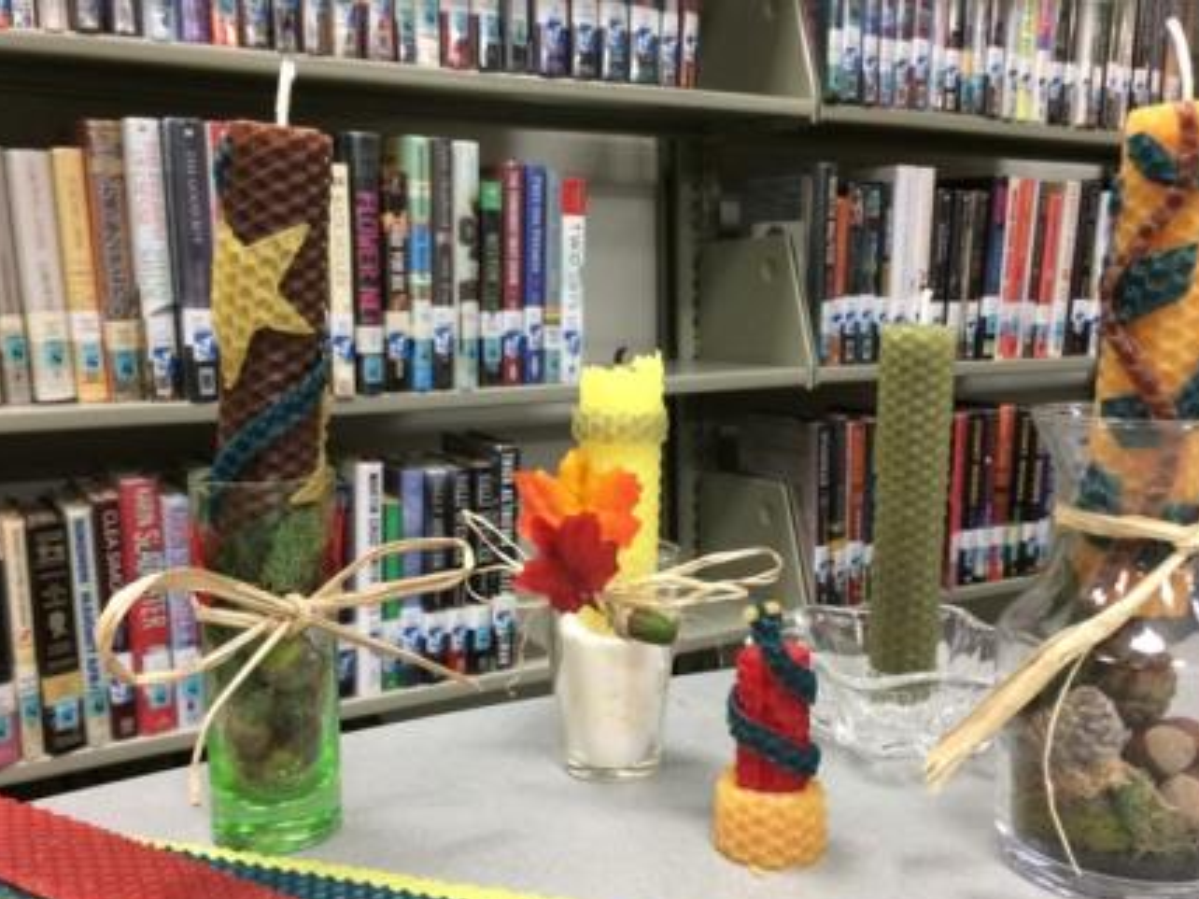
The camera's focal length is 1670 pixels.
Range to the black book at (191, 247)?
Maybe 125.0 centimetres.
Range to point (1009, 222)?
Maybe 170.2 centimetres.
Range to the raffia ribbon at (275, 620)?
Maybe 67.7 centimetres.
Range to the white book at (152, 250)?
Maybe 123.8 centimetres.
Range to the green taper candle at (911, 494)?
Maybe 77.1 centimetres.
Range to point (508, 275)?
Maybe 141.2 centimetres.
